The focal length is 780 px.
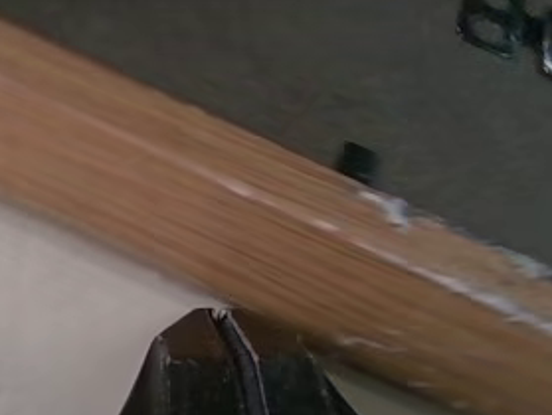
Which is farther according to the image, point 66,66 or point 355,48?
point 355,48

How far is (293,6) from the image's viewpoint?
0.12 metres

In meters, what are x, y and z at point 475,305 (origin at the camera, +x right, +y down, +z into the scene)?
(0.023, 0.012, 0.095)

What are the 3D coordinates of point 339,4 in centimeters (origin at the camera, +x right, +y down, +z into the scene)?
(0.9, -3.0, 12.2)

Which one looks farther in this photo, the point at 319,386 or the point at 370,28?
the point at 370,28

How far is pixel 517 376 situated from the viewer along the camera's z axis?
101mm

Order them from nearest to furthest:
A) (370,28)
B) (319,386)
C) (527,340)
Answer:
(319,386)
(527,340)
(370,28)

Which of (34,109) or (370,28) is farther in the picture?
(370,28)

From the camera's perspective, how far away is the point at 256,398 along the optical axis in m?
0.07

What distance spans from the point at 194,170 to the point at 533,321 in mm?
43

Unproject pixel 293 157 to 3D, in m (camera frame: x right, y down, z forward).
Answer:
(0.002, -0.006, 0.097)

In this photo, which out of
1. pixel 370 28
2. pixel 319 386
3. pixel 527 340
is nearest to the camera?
pixel 319 386

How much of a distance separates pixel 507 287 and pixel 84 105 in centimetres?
5.4

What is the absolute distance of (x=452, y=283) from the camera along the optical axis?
0.09 m

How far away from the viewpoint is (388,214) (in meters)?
0.10

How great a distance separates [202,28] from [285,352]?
0.153 ft

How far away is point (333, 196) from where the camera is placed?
9.6 centimetres

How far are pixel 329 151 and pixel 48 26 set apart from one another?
0.124 ft

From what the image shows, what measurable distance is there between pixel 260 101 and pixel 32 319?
40 millimetres

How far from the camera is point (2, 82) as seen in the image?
8.8 cm

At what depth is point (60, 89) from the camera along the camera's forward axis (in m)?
0.09

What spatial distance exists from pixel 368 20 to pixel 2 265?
6.5 centimetres

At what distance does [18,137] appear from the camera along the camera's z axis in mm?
93
